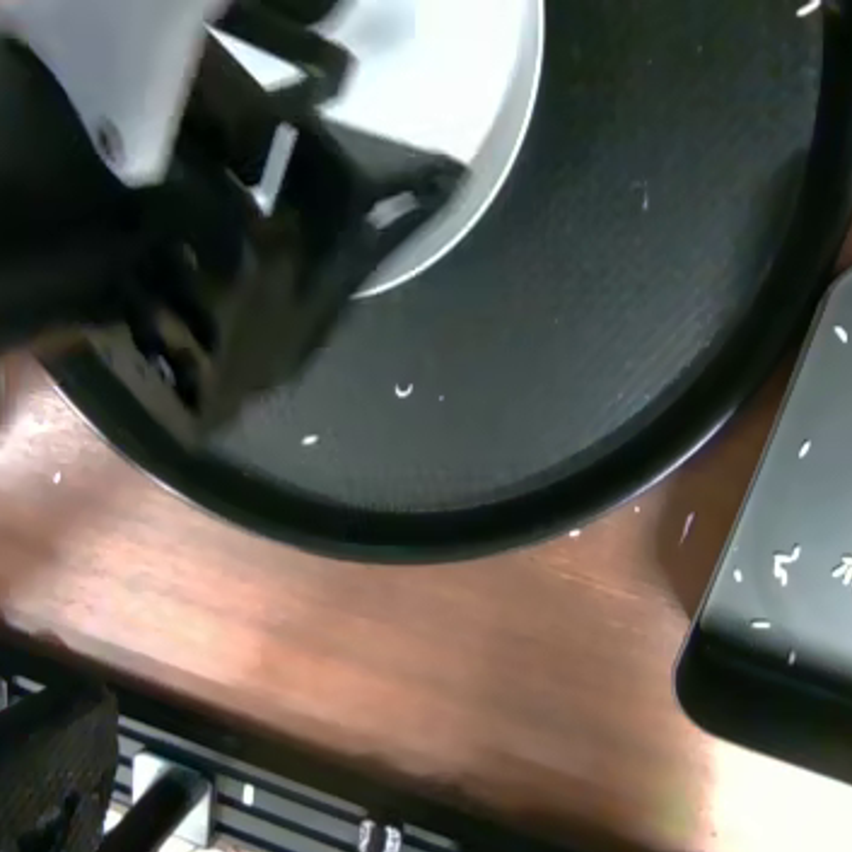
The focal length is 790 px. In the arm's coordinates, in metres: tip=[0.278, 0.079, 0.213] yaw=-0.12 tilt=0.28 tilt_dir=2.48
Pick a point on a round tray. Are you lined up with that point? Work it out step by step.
Round tray: at (689, 314)
Spot straight below the gripper: (626, 365)
Gap right in the picture ≈ 0.022 m
Gap up in the picture ≈ 0.020 m
Picture right, in the arm's axes = (cos(yaw), sin(yaw)) = (cos(-0.12), sin(-0.12)) = (0.993, -0.120)
Picture up, in the arm's axes = (-sin(yaw), cos(yaw)) = (0.120, 0.993)
Move = gap right × picture right + gap up × picture up = 0.022 × (0.993, -0.120) + 0.020 × (0.120, 0.993) = (0.024, 0.017) m
New position = tip + move = (0.278, 0.079) + (0.024, 0.017) = (0.302, 0.096) m
Distance to move = √(0.024² + 0.017²) = 0.029 m
Lined up (within 0.02 m)? 0.029 ≥ 0.02, so no
